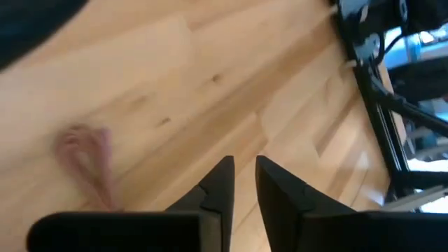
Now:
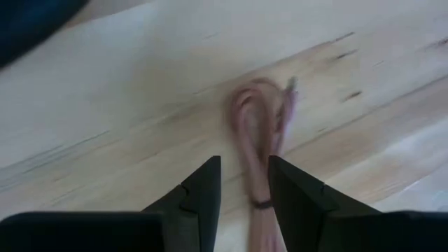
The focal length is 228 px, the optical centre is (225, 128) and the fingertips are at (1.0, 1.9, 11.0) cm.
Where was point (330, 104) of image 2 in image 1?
[146, 131]
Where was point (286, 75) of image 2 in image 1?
[102, 118]
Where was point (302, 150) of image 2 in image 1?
[128, 175]
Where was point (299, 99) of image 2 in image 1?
[114, 135]
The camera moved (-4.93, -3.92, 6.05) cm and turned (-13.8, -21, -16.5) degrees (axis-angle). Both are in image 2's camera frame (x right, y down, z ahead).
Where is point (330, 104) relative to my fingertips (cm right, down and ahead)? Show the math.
Same point in image 1: (146, 131)
Lens distortion: small
Without the rotation = (146, 131) rotated by (13.8, 21, 16.5) degrees = (241, 66)
Shift in x = 241 - 330 = -89 px
Pixels from centre = 241 - 225 = 16 px
Depth = (focal length * move right - pixels from centre * move ahead) / shift = (228 * (-4.93) - 16 * 6.05) / (-89) = (-1124.04 - 96.8) / (-89) = -1220.84 / (-89) = 13.7 cm
Right of the camera = (x - centre x) * depth / focal length = (330 - 225) * 13.7 / 228 = 6.3 cm
Down from the camera = (y - centre y) * depth / focal length = (104 - 128) * 13.7 / 228 = -1.4 cm
Offset = (right, down, depth) - fingertips = (6.3, -1.4, 13.7) - (1.0, 1.9, 11.0) = (5.3, -3.3, 2.7) cm
Between the fingers? no
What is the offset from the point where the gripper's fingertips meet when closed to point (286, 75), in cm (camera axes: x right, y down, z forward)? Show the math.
Same point in image 1: (102, 118)
Lens distortion: small
Without the rotation = (102, 118) rotated by (13.8, 21, 16.5) degrees = (206, 44)
Shift in x = 206 - 286 = -80 px
Pixels from centre = 206 - 225 = -19 px
Depth = (focal length * move right - pixels from centre * move ahead) / shift = (228 * (-4.93) - (-19) * 6.05) / (-80) = (-1124.04 - (-114.95)) / (-80) = -1009.09 / (-80) = 12.6 cm
Right of the camera = (x - centre x) * depth / focal length = (286 - 225) * 12.6 / 228 = 3.4 cm
Down from the camera = (y - centre y) * depth / focal length = (75 - 128) * 12.6 / 228 = -2.9 cm
Offset = (right, down, depth) - fingertips = (3.4, -2.9, 12.6) - (1.0, 1.9, 11.0) = (2.4, -4.8, 1.6) cm
Between the fingers? no
